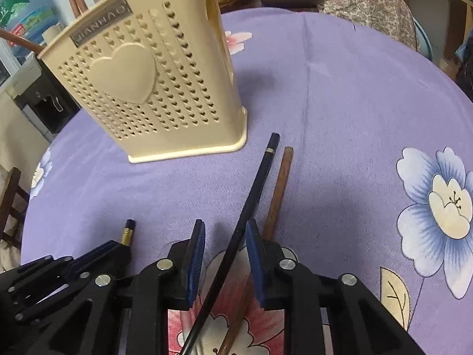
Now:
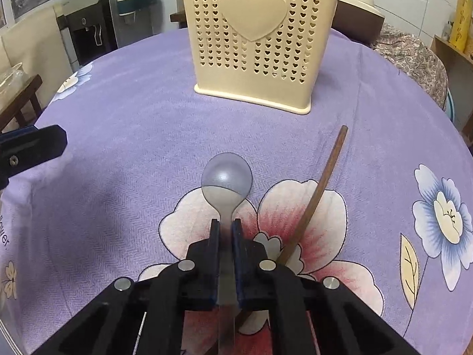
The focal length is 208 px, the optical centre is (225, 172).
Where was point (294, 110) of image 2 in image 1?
[228, 149]
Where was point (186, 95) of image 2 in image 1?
[123, 170]
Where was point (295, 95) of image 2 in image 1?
[220, 134]
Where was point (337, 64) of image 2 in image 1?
[278, 52]
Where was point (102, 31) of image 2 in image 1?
[57, 97]
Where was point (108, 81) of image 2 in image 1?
[65, 168]
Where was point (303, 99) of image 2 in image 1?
[231, 134]
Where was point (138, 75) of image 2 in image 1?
[86, 154]
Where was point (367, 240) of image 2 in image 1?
hidden
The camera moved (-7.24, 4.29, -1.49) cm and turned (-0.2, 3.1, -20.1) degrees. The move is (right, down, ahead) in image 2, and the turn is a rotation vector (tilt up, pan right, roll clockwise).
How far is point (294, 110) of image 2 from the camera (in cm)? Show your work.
Match in image 1: (228, 149)
Lens distortion: too large to triangulate
Estimated depth ≈ 19.8 cm
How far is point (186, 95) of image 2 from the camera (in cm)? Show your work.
Match in image 1: (123, 170)
Lens distortion: too large to triangulate
Estimated depth ≈ 22.1 cm
